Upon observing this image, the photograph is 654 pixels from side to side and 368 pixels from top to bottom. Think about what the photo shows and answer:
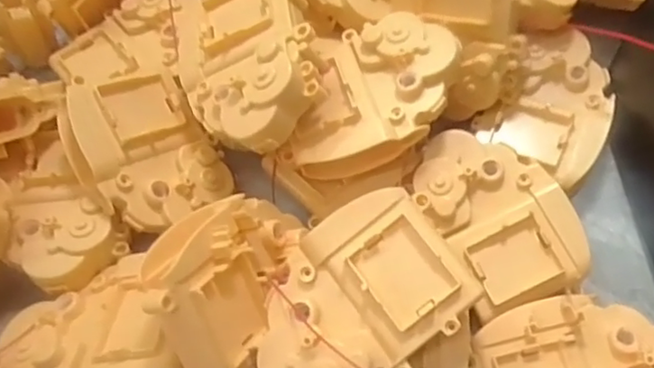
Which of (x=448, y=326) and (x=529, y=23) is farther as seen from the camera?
(x=529, y=23)

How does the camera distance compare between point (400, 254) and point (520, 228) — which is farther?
point (520, 228)

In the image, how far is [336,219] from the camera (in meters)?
0.278

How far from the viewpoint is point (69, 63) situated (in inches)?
15.41

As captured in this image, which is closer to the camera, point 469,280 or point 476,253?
point 469,280

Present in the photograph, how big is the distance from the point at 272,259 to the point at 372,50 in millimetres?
119

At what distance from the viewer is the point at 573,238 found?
0.303 meters

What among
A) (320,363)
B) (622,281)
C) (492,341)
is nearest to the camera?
(320,363)

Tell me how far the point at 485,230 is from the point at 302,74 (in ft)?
0.400

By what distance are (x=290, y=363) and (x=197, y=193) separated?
0.368 ft

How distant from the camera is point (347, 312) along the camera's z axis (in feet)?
0.886

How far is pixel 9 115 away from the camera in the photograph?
34.3 cm

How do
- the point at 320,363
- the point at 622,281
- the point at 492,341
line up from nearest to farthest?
the point at 320,363, the point at 492,341, the point at 622,281

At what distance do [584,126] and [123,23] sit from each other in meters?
0.290

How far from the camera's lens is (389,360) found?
25.8 cm

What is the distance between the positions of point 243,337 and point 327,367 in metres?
0.042

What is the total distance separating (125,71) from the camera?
38.0cm

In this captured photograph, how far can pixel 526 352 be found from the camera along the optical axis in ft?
0.931

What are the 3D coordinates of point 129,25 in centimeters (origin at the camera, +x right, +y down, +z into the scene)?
(-12.7, -10.2, 40.1)

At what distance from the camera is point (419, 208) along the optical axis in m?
0.275

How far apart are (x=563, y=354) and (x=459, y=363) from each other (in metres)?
0.049

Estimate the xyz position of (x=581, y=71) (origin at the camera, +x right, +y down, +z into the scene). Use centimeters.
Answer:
(14.8, -6.5, 35.1)

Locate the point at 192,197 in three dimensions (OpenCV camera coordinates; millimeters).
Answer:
(-71, 7, 331)
